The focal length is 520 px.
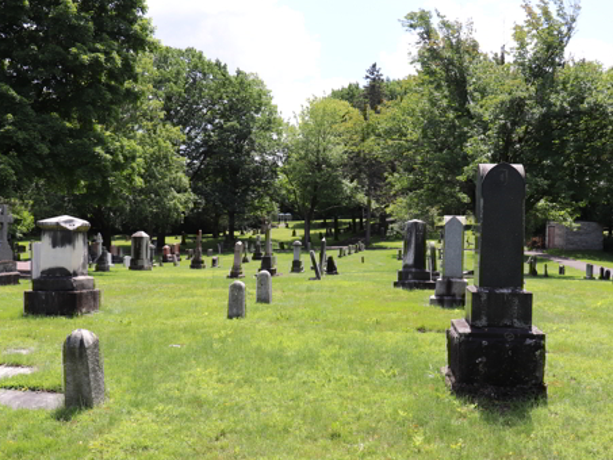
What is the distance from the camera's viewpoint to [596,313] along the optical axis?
1173 centimetres

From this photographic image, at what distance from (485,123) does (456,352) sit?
2329cm

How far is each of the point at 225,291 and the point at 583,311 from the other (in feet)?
31.4

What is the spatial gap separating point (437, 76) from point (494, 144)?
298 inches

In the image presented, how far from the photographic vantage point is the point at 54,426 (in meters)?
4.93

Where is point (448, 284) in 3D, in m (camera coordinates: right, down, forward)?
(3.44, 1.33, 12.32)

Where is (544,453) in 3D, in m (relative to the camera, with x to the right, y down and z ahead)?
(2.06, 1.94, 4.36)

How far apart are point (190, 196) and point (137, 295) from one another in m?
29.1

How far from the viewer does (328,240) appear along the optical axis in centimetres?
5964

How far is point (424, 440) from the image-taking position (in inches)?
182

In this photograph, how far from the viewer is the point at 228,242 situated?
4993 centimetres

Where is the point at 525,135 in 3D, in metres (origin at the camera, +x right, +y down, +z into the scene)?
(10.90, -4.68, 25.08)

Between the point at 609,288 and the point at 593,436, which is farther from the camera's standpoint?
the point at 609,288

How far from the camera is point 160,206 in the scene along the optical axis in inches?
1506

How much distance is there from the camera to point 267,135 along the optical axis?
52733 millimetres

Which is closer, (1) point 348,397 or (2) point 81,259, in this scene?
(1) point 348,397

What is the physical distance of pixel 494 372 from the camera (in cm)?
563

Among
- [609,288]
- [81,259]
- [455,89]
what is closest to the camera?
[81,259]

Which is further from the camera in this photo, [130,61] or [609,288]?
[130,61]

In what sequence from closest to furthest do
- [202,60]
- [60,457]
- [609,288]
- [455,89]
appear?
[60,457] → [609,288] → [455,89] → [202,60]

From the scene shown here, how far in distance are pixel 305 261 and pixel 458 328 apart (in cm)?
2569

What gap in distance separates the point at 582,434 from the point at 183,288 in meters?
13.1

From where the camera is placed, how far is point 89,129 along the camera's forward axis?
71.0 ft
